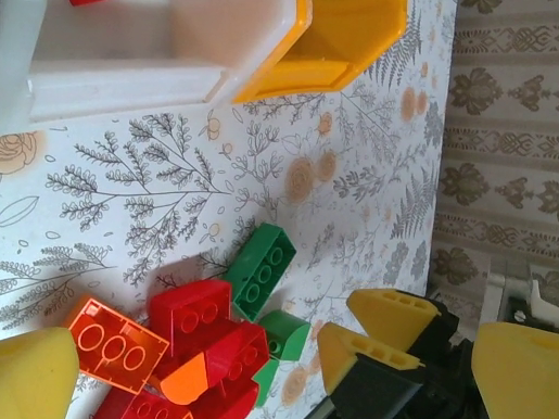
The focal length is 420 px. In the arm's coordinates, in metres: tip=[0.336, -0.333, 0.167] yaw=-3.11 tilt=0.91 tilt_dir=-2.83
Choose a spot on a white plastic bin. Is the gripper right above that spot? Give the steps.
White plastic bin: at (183, 39)
Spot straight below the gripper: (11, 222)
Error right in the picture ≈ 0.091 m
Error up in the picture ≈ 0.081 m
Picture right, in the arm's axes = (cos(yaw), sin(yaw)) = (cos(-3.11), sin(-3.11)) = (-1.000, -0.032)
Picture up, in the arm's axes = (-sin(yaw), cos(yaw)) = (0.032, -1.000)
Move = error right × picture right + error up × picture up = 0.091 × (-1.000, -0.032) + 0.081 × (0.032, -1.000) = (-0.088, -0.084) m
Goal = tip + move = (0.336, -0.333) + (-0.088, -0.084) = (0.248, -0.417) m
Length of the move = √((-0.088)² + (-0.084)²) = 0.122 m
Lined up (within 0.02 m)? 0.122 ≥ 0.02, so no
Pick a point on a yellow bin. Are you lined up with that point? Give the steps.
Yellow bin: at (360, 1)
Spot straight below the gripper: (11, 222)
Error right in the picture ≈ 0.209 m
Error up in the picture ≈ 0.110 m
Picture right, in the arm's axes = (cos(yaw), sin(yaw)) = (cos(-3.11), sin(-3.11)) = (-1.000, -0.032)
Picture up, in the arm's axes = (-sin(yaw), cos(yaw)) = (0.032, -1.000)
Move = error right × picture right + error up × picture up = 0.209 × (-1.000, -0.032) + 0.110 × (0.032, -1.000) = (-0.205, -0.117) m
Goal = tip + move = (0.336, -0.333) + (-0.205, -0.117) = (0.131, -0.450) m
Length of the move = √((-0.205)² + (-0.117)²) = 0.236 m
Lined up (within 0.02 m)? 0.236 ≥ 0.02, so no
